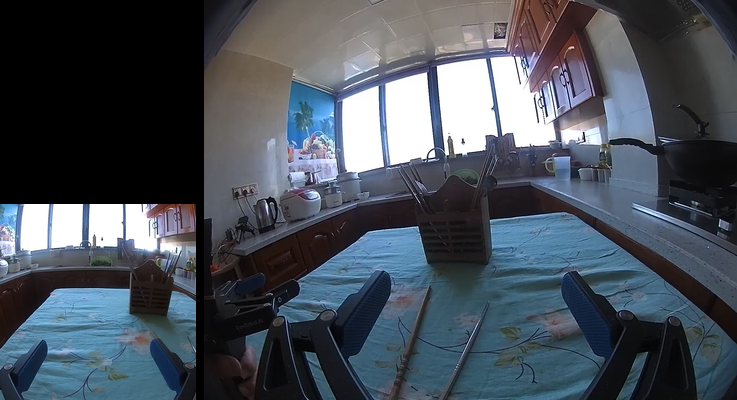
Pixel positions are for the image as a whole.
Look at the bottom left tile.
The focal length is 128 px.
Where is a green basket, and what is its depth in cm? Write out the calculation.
Position in the image: (101, 261)
Opposite edges: (90, 261), (112, 261)
Apparent size = 112 - 90 = 22 px
Real size ≈ 30.5 cm
Distance = focal length × real size / apparent size = 128 × 30.5 / 22 = 177.5 cm
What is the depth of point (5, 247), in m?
1.460
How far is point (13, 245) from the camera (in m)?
1.685
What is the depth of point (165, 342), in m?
0.285
